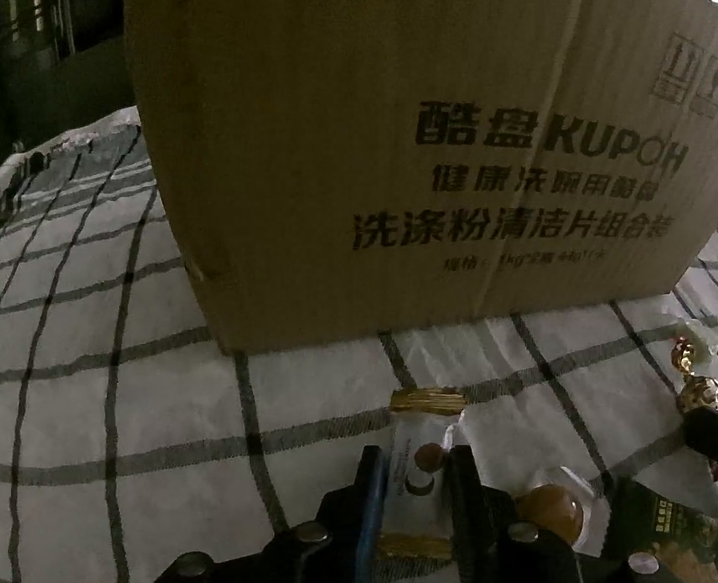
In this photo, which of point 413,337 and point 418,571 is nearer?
point 418,571

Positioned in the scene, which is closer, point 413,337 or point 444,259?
point 444,259

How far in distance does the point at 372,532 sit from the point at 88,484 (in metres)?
0.118

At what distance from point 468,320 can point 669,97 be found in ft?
0.395

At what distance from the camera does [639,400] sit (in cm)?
13.5

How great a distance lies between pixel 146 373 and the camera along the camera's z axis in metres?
0.149

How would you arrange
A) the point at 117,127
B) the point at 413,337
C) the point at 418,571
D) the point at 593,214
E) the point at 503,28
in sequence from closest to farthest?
the point at 503,28 → the point at 418,571 → the point at 593,214 → the point at 413,337 → the point at 117,127

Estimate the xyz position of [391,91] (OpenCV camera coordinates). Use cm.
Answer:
(0.6, -4.8, 8.6)

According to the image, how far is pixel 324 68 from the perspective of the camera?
0.262ft

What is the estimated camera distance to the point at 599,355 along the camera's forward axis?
0.153 metres

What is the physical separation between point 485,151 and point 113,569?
17.7 centimetres

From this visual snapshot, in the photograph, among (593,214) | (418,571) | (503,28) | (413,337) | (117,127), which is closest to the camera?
(503,28)

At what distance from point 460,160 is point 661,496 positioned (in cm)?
13.5

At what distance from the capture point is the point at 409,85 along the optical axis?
8.6 centimetres

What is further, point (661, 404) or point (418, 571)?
point (661, 404)

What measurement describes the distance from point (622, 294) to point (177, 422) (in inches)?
8.25

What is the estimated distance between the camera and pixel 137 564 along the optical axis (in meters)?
0.095

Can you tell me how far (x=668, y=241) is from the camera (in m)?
0.141

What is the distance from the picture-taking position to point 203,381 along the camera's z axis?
147 millimetres

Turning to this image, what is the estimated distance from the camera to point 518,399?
0.454ft

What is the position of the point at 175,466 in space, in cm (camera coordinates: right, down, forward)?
(-6.7, 5.8, 12.1)

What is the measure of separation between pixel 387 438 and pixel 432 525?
0.037 m

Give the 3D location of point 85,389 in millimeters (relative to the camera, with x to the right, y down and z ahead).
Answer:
(-124, 37, 144)
